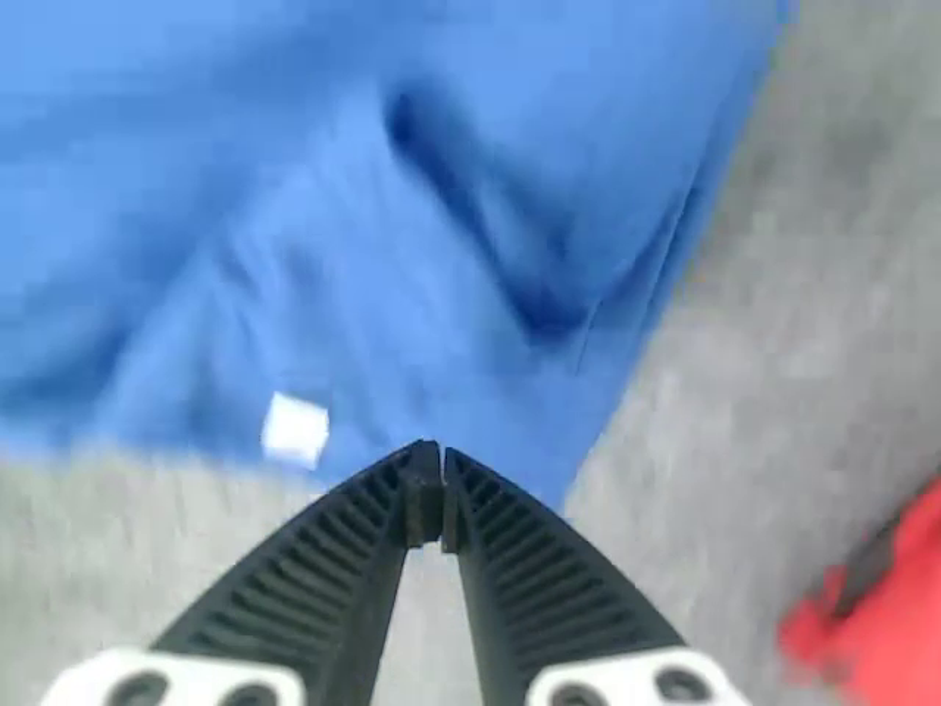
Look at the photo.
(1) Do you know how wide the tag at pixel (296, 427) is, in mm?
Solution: 17 mm
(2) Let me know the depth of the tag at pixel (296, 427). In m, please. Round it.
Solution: 0.18 m
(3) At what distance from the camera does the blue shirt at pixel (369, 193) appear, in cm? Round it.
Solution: 16 cm
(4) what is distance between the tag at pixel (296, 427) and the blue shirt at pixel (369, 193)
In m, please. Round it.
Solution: 0.07 m
